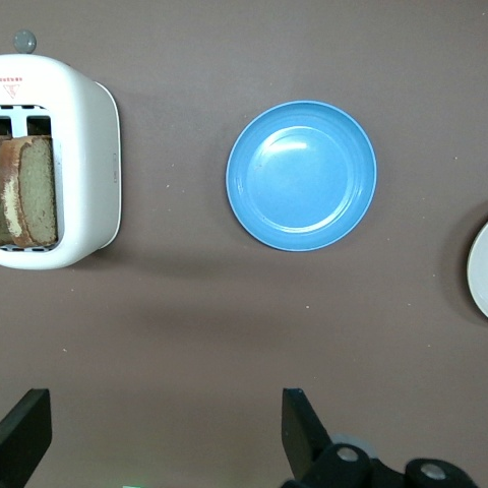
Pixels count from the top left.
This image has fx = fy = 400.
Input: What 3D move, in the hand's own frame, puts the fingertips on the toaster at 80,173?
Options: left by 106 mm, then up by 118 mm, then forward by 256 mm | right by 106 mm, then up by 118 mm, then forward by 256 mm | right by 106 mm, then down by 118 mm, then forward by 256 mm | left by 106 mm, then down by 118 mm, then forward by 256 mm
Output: left by 106 mm, then up by 118 mm, then forward by 256 mm
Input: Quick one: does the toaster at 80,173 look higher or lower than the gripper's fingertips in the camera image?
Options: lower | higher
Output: higher
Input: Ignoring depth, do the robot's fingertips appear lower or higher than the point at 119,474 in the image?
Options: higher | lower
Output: higher
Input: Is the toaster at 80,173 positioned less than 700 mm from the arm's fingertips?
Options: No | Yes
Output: Yes
